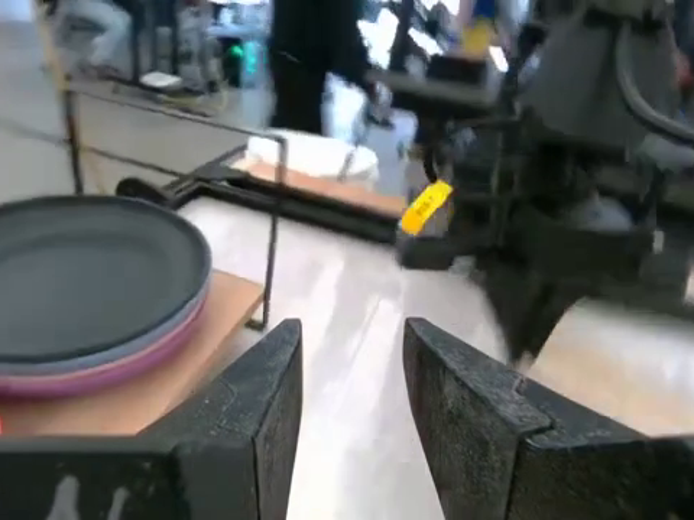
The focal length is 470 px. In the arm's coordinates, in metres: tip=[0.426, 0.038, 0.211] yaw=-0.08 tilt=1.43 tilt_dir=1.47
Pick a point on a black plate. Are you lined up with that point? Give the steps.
Black plate: pixel (51, 276)
Spot straight below the gripper: below the image
Gap right in the image ≈ -0.188 m
Gap up in the image ≈ 0.206 m
Image right, in the arm's axes = (cos(yaw), sin(yaw)) = (cos(-0.08), sin(-0.08)) = (0.997, -0.080)
Image up, in the arm's axes = (-sin(yaw), cos(yaw)) = (0.080, 0.997)
Move = gap right × image right + gap up × image up = -0.188 × (0.997, -0.080) + 0.206 × (0.080, 0.997) = (-0.171, 0.220) m
New position = tip + move = (0.426, 0.038) + (-0.171, 0.220) = (0.255, 0.258) m
Length of the move = √((-0.171)² + 0.220²) = 0.279 m
Lined up (within 0.02 m)? 0.279 ≥ 0.02, so no
